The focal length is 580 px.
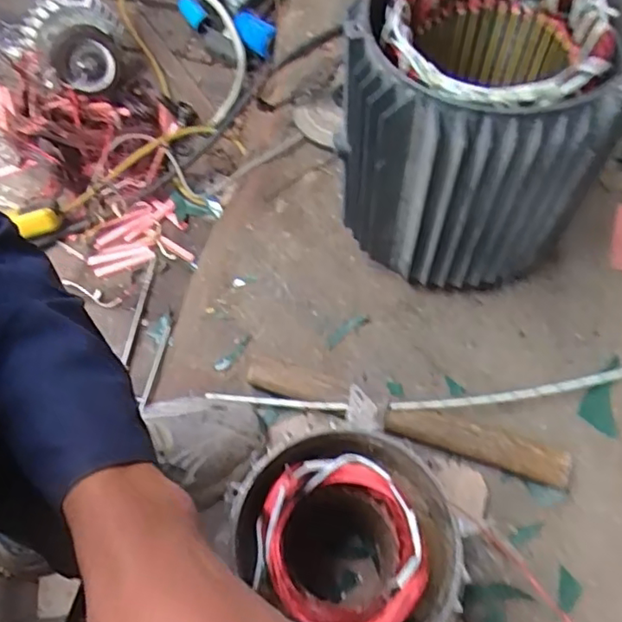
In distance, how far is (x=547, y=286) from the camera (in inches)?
26.53

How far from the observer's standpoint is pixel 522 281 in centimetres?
67.5

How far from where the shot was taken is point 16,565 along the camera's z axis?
52.1cm

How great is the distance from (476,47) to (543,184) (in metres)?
0.20

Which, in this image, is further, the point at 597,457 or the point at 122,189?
the point at 122,189

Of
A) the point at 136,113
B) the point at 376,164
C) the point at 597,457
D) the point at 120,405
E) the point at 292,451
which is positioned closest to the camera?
the point at 120,405

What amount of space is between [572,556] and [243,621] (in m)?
0.45

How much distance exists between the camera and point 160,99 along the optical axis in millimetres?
993

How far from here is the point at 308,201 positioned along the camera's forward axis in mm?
746

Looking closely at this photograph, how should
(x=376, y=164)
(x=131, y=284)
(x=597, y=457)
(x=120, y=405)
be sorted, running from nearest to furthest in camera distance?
(x=120, y=405) → (x=376, y=164) → (x=597, y=457) → (x=131, y=284)

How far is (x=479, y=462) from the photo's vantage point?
0.58 metres

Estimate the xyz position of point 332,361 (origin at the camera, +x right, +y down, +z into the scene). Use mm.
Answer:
(23, 55, 641)

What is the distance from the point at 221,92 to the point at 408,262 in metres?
0.61

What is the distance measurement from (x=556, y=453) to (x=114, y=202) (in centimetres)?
72.0

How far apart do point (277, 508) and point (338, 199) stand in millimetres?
443

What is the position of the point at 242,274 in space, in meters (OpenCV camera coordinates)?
(-0.083, -0.044, 0.696)

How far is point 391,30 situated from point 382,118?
0.09 meters

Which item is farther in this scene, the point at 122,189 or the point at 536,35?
the point at 122,189

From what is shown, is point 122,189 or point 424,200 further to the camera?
point 122,189

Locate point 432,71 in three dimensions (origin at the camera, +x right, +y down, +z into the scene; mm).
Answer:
(97, -192, 474)

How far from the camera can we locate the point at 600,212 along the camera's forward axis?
0.70 meters

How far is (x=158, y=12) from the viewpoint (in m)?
1.22

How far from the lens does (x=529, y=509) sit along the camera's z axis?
1.882 feet
